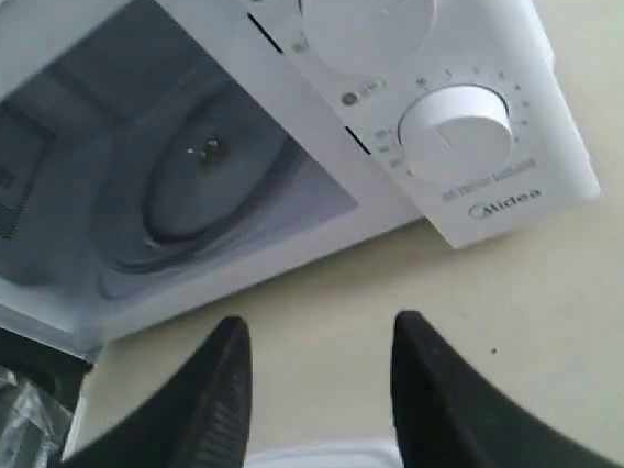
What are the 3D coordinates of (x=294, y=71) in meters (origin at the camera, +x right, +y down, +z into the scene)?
(-0.007, -0.069, 0.228)

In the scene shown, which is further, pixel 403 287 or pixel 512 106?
pixel 403 287

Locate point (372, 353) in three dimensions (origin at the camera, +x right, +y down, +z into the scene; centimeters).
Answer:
(3.8, 7.5, 34.4)

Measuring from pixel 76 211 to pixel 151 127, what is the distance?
121 mm

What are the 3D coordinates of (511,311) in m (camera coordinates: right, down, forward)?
(0.111, 0.043, 0.304)

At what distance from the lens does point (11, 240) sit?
470 mm

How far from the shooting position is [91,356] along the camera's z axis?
0.491m

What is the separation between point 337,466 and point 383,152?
14.3 cm

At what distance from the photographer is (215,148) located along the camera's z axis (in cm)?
48.9

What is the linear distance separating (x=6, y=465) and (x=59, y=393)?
64 millimetres

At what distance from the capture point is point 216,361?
0.310ft

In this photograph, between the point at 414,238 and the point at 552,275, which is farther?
the point at 414,238

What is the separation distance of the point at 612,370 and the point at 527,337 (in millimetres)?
43

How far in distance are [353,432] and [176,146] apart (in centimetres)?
33.5

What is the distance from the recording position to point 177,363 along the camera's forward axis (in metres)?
0.451

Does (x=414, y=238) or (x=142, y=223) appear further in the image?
(x=142, y=223)

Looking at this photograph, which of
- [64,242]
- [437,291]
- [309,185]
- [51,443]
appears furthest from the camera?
[64,242]

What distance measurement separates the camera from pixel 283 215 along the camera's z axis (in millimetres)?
388

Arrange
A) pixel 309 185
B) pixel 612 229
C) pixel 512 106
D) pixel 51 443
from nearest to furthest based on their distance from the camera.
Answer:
pixel 512 106
pixel 612 229
pixel 309 185
pixel 51 443

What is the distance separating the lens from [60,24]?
225 mm

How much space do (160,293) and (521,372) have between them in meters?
0.272

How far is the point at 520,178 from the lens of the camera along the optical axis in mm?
266

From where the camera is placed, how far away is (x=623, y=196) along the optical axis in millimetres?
301
